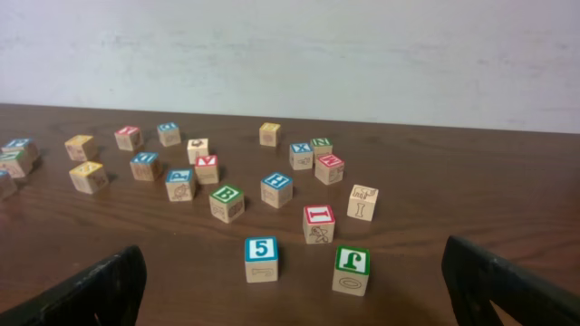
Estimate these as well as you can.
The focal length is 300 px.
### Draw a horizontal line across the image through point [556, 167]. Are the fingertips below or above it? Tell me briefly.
In the image, the fingertips are below point [556, 167].

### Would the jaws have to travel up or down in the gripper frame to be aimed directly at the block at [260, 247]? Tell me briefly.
The gripper should go down.

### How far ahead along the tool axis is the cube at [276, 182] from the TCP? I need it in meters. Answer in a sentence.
Measured along the approach axis, the fingertips are short of the cube at [276, 182] by 0.253 meters.

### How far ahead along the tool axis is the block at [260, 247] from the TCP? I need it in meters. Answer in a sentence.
Measured along the approach axis, the fingertips are short of the block at [260, 247] by 0.145 meters.

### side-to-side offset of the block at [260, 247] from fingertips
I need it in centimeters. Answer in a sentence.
Seen from the wrist camera, the block at [260, 247] is offset from the fingertips by 2.6 centimeters to the left.

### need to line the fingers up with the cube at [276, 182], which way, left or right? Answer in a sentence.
With respect to the fingers, the cube at [276, 182] is located on the left.

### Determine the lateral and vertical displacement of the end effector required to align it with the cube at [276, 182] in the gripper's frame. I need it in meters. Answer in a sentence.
The gripper should go 0.014 meters to the left and 0.106 meters down.

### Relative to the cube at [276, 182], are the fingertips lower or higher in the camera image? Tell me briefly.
In the camera image, the fingertips appear lower than the cube at [276, 182].

